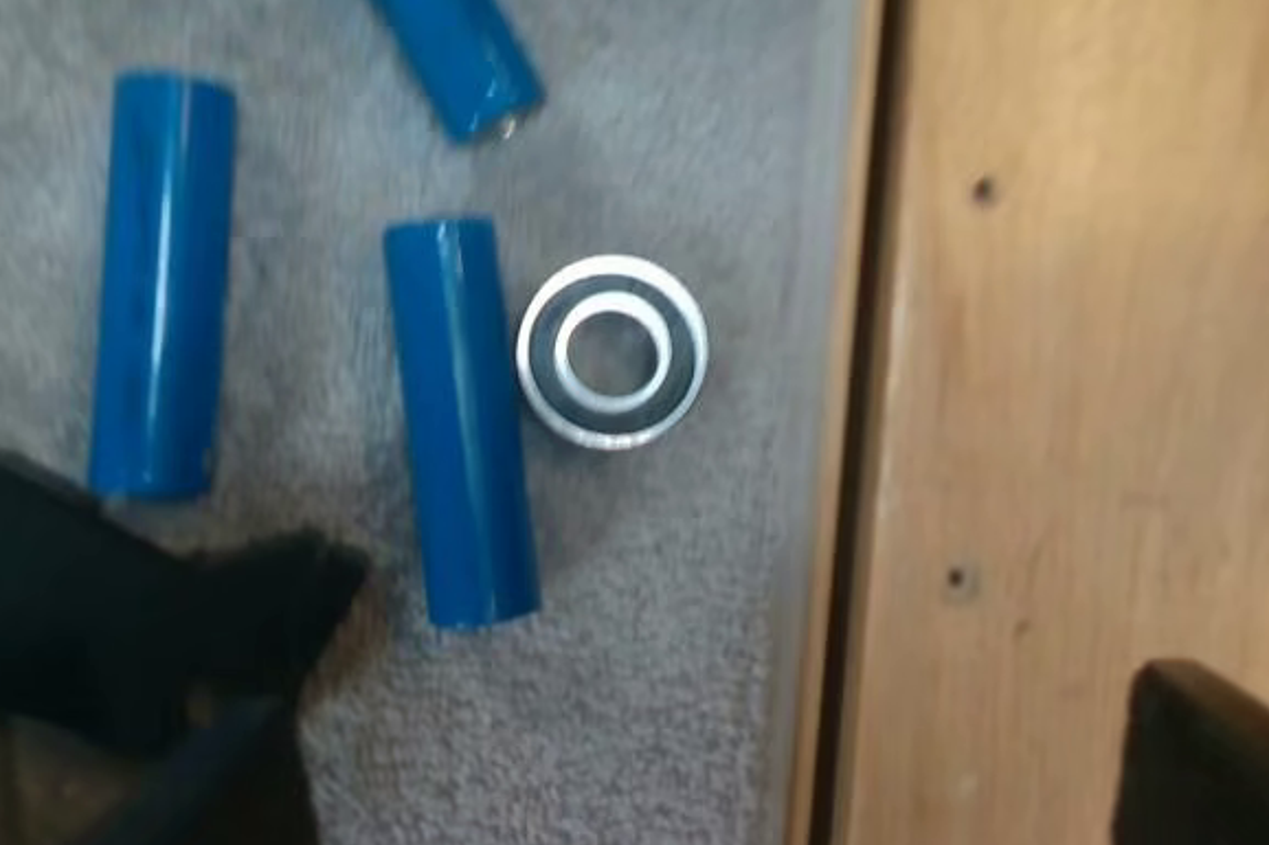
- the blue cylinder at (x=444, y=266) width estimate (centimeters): 1.6
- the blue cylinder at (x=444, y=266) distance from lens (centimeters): 20.3
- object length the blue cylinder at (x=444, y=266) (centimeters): 6.1
